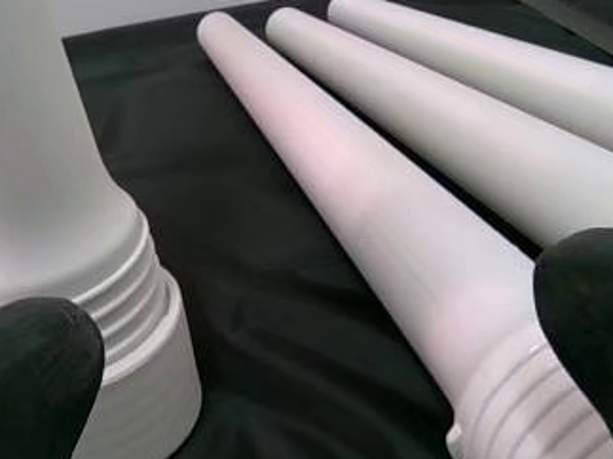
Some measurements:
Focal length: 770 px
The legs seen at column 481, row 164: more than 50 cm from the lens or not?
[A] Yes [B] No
B
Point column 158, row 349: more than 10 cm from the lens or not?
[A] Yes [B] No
A
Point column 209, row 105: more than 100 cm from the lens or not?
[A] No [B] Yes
A
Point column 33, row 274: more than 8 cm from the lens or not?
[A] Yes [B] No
A
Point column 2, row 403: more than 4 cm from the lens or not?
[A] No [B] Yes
B
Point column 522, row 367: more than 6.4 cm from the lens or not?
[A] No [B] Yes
B
